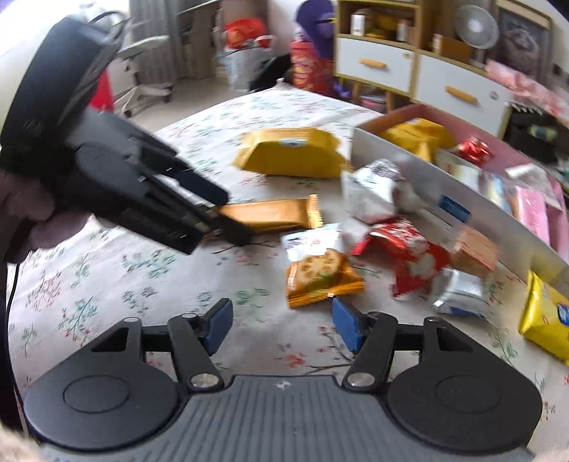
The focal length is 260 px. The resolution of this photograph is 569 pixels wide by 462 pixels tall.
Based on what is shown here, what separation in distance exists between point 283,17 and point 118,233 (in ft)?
5.864

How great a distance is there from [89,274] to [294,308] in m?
0.185

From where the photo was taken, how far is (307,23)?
3.063ft

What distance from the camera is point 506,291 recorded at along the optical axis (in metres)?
0.161

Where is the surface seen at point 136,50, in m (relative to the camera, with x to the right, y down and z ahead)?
(-0.963, -1.267, 1.204)

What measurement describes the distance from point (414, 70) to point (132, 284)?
109.2 centimetres

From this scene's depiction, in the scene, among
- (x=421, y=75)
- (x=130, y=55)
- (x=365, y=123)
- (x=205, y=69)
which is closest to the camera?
(x=365, y=123)

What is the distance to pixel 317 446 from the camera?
1.36 inches

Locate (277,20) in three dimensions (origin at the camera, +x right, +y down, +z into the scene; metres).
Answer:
(-0.029, -1.481, 1.304)

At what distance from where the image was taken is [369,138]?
0.773 ft

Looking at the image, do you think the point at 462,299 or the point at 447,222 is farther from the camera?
the point at 447,222

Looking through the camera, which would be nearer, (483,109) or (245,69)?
(483,109)

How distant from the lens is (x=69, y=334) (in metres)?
0.151

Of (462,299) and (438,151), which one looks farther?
(438,151)

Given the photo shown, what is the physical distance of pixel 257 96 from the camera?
474 millimetres

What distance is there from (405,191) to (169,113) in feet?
5.336

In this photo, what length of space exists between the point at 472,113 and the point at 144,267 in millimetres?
1053

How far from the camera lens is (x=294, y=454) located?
3.3cm

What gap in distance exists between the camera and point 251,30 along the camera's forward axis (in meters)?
1.215

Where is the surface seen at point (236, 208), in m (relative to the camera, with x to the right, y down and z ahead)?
(-0.040, -0.029, 0.228)

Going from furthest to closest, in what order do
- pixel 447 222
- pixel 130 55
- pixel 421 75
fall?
pixel 130 55 > pixel 421 75 > pixel 447 222

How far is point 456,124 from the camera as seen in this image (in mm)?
299

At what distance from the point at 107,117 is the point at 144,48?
1.782 m
